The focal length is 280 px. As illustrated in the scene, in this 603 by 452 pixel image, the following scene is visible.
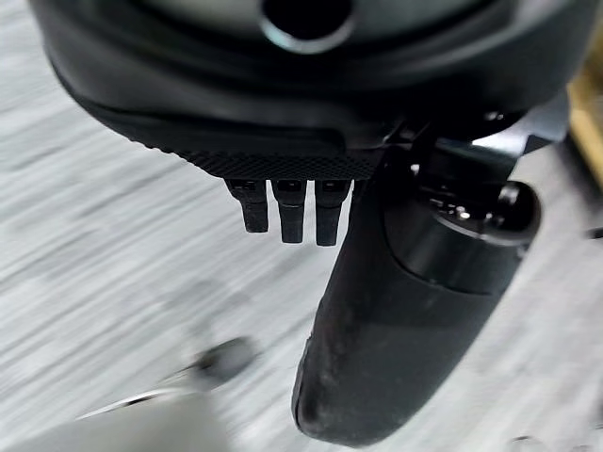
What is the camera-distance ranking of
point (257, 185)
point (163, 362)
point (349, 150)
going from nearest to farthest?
point (349, 150) < point (257, 185) < point (163, 362)

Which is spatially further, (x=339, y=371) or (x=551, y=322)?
(x=551, y=322)

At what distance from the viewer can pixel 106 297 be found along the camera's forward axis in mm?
530

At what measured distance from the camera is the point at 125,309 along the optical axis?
534 mm

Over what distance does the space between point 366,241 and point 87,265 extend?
642mm

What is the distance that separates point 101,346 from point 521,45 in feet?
2.160

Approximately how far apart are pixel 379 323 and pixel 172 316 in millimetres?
588

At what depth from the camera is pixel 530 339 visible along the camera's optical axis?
2.809 feet

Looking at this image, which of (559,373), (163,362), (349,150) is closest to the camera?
(349,150)

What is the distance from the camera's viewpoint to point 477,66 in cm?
4.4

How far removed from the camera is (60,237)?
529mm

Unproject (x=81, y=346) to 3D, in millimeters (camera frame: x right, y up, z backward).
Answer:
(-409, -191, -499)

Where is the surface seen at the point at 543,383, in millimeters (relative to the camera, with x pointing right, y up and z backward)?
(680, -440, -852)

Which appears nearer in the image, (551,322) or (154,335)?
(154,335)

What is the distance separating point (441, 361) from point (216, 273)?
584 mm

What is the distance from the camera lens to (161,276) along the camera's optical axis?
0.566 m

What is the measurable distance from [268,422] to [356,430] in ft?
1.940

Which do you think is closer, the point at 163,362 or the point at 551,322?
the point at 163,362

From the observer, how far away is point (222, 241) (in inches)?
24.21

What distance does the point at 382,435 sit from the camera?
0.080 metres

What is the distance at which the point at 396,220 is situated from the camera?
5.6 cm

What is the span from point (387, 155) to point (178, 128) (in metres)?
0.043

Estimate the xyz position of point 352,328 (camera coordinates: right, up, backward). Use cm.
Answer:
(0.9, -2.1, -6.6)
